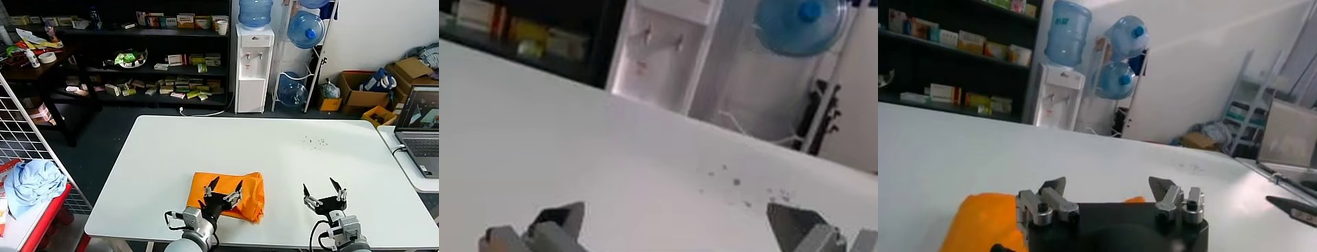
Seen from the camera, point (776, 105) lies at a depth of 2.00 metres.
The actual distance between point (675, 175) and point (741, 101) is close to 1.55 metres.
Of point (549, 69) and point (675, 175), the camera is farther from point (549, 69).
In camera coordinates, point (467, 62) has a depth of 0.63 metres.
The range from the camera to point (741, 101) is 2.01 metres.
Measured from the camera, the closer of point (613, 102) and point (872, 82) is point (613, 102).
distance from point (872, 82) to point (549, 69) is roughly 1.27 metres
